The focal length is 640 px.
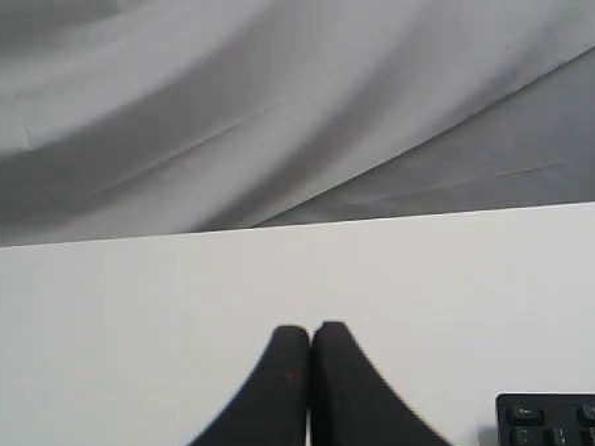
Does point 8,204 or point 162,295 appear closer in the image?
point 162,295

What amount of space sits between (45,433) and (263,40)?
742 mm

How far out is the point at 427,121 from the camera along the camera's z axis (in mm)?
1103

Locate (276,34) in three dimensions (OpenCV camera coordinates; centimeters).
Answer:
(-3.3, -29.8, 102.9)

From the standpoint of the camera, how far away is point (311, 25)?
102.3 centimetres

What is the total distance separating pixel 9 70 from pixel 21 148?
126 mm

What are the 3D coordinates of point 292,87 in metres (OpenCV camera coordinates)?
(-0.009, -0.225, 1.075)

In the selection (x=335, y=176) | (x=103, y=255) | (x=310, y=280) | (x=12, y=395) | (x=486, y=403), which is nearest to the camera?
(x=486, y=403)

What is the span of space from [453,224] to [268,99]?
0.551m

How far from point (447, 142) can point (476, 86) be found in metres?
0.107

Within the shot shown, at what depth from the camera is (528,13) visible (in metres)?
1.011

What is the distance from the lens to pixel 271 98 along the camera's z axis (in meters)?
1.082

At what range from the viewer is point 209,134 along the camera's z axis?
111.1 cm

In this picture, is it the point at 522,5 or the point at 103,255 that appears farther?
the point at 522,5

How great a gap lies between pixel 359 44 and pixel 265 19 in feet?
0.504

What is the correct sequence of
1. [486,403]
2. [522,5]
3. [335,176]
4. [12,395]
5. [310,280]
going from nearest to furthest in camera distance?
[486,403] < [12,395] < [310,280] < [522,5] < [335,176]

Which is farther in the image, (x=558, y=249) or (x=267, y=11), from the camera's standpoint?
(x=267, y=11)

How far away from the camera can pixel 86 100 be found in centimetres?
105.9

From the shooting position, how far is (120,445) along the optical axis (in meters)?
0.419

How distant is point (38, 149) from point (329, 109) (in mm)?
487

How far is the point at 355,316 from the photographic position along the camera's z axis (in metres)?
0.505

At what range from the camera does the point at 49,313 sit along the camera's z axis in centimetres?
57.8

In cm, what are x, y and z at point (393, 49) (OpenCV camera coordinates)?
(15.4, -27.9, 104.1)
